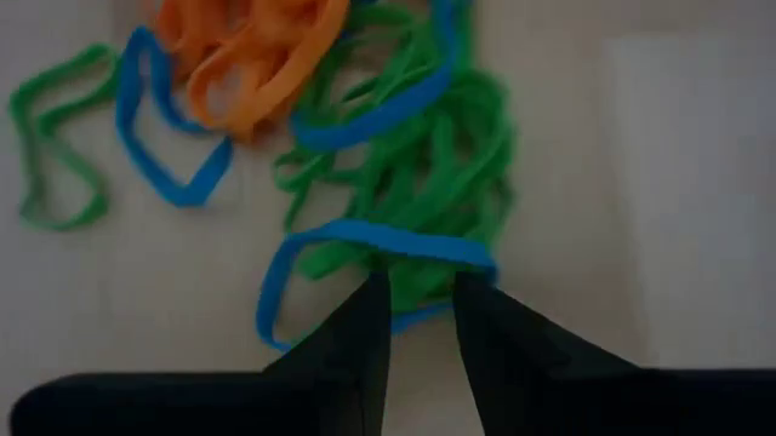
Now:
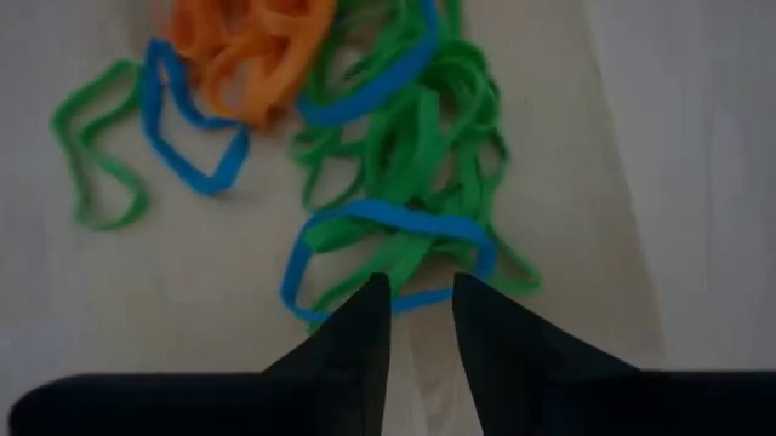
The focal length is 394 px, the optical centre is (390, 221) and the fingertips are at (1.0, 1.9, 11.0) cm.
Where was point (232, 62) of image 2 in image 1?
[222, 65]
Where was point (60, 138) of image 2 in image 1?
[17, 122]
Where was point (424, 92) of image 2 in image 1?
[434, 126]
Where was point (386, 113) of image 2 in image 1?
[388, 143]
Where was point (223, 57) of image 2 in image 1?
[214, 58]
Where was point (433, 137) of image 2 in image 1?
[438, 172]
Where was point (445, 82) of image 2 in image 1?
[458, 117]
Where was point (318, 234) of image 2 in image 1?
[300, 252]
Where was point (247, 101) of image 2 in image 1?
[234, 111]
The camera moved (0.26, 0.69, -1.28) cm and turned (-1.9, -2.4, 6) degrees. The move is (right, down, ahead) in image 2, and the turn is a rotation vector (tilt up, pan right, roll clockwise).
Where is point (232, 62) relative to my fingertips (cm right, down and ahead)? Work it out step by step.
Match in image 1: (222, 65)
Lens distortion: small
With the camera's turn undone = (222, 65) rotated by (1.9, 2.4, -6) degrees = (223, 70)
Shift in x = 223 - 232 = -9 px, too small to triangulate
Depth by eye ≈ 14.1 cm
Right of the camera = (x - centre x) · depth / focal length = (232 - 390) · 14.1 / 394 = -5.7 cm
Down from the camera = (y - centre y) · depth / focal length = (62 - 221) · 14.1 / 394 = -5.7 cm
From the fingertips = (right, down, depth) - fingertips = (-5.7, -5.7, 14.1) - (1.0, 1.9, 11.0) = (-6.7, -7.6, 3.1) cm
Is that point where the fingertips would close? no
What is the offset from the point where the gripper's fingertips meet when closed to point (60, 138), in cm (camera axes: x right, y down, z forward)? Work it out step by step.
Match in image 1: (17, 122)
Lens distortion: small
With the camera's turn undone = (17, 122) rotated by (1.9, 2.4, -6) degrees = (36, 150)
Shift in x = 36 - 60 = -24 px
Pixels from centre = 36 - 390 = -354 px
Depth = (focal length · move right - pixels from centre · move ahead) / shift = (394 · 0.26 - (-354) · (-1.28)) / (-24) = (102.44 - 453.12) / (-24) = -350.68 / (-24) = 14.6 cm
Right of the camera ≈ -12.4 cm
Down from the camera ≈ -3.1 cm
From the fingertips = (right, down, depth) - fingertips = (-12.4, -3.1, 14.6) - (1.0, 1.9, 11.0) = (-13.4, -5.0, 3.6) cm
Is that point where the fingertips would close? no
